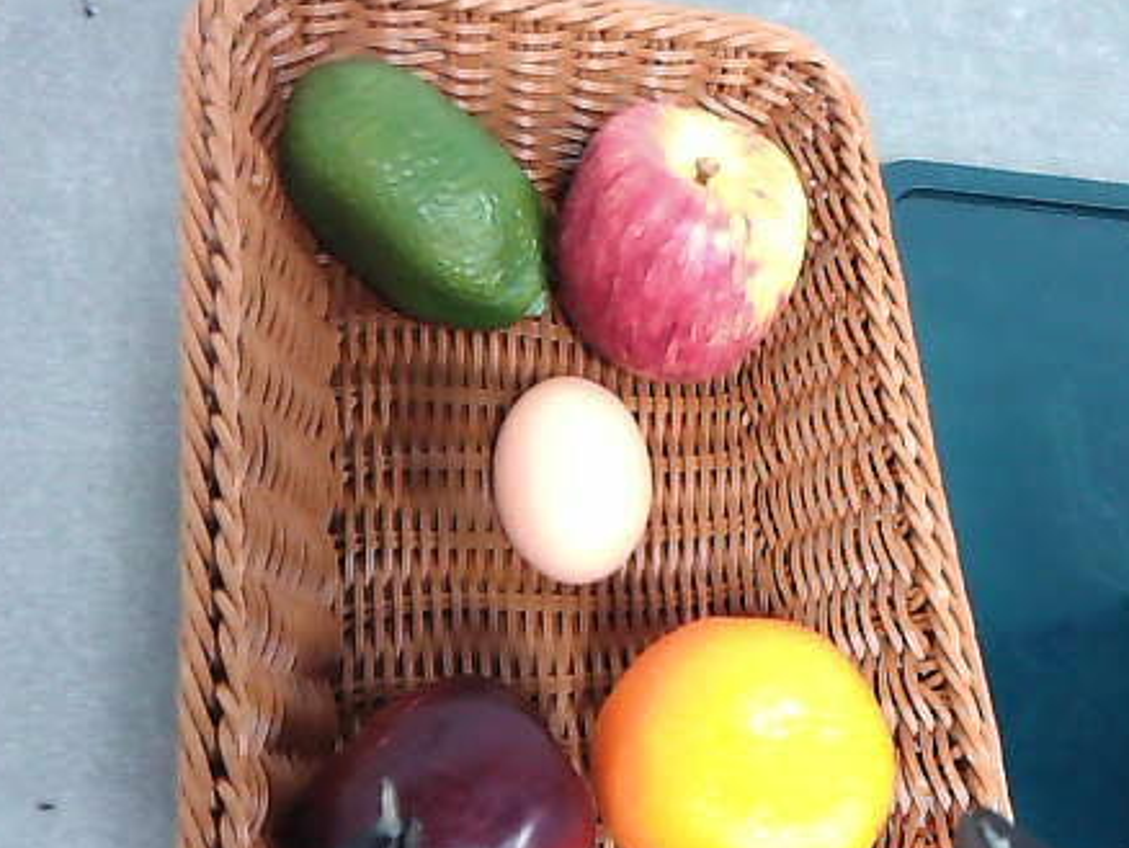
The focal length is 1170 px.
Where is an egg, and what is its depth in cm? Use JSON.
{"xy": [570, 452], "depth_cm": 31.5}
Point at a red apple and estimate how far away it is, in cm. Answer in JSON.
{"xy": [684, 210], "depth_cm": 31.2}
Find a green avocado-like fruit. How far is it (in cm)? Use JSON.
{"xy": [398, 181], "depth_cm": 31.1}
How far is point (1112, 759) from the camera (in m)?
0.392
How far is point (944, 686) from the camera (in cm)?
31.7
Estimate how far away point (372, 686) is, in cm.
31.7
